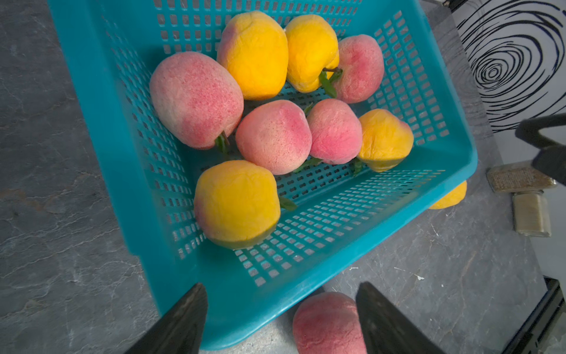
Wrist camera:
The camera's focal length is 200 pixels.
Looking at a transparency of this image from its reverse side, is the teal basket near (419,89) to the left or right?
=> left
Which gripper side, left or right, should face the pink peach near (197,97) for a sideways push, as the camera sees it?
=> left
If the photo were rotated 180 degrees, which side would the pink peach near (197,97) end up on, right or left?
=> right
